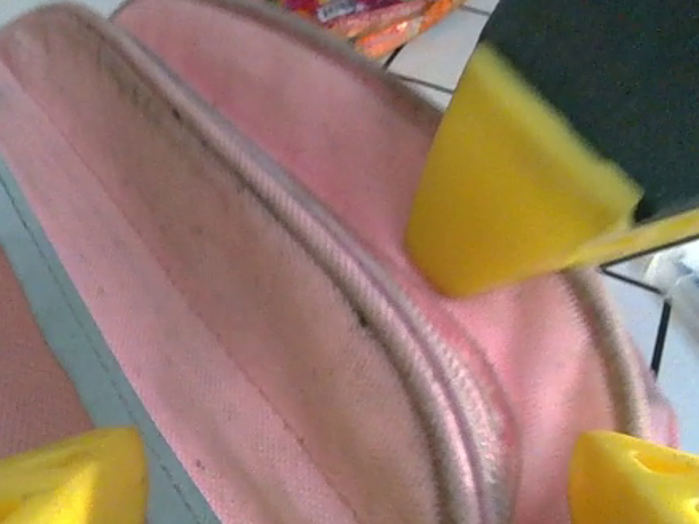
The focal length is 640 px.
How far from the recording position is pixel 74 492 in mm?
74

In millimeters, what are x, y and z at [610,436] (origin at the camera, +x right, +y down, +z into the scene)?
(36, 24, 88)

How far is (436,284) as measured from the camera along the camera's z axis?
11.6 centimetres

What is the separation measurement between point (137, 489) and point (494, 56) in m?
0.082

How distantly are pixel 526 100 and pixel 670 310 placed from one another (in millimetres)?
256

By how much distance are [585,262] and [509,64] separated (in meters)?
0.038

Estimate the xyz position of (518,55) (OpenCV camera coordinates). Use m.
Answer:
(0.024, -0.030, 0.090)

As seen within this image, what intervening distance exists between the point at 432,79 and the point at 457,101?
0.331 metres

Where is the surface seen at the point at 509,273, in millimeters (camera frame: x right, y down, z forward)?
(26, 2, 103)

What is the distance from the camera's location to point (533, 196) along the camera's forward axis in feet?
0.305

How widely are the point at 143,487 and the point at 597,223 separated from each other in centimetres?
7.6

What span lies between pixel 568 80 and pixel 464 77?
0.015 meters

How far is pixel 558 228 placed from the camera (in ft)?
0.300

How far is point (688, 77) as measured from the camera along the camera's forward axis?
0.084 m

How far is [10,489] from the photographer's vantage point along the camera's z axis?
2.88 inches

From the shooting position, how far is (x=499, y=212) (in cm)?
9.9

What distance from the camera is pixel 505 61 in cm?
9.1

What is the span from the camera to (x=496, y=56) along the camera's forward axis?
0.091 m
